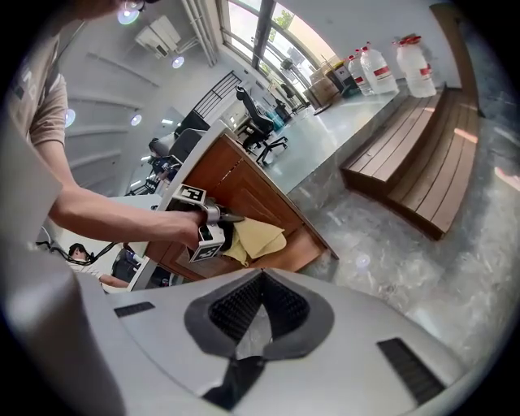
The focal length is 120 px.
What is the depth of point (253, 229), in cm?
34.3
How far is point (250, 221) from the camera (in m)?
0.353
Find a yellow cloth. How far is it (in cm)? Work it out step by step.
Pixel: (257, 239)
Endpoints: (251, 258), (264, 222)
Size in the image = √((264 - 251)² + (258 - 222)²) = 38 px
Actual size ≈ 10.6 cm
Depth = focal length · actual size / size in the image = 120 · 10.6 / 38 = 33.5 cm
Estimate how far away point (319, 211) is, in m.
0.876
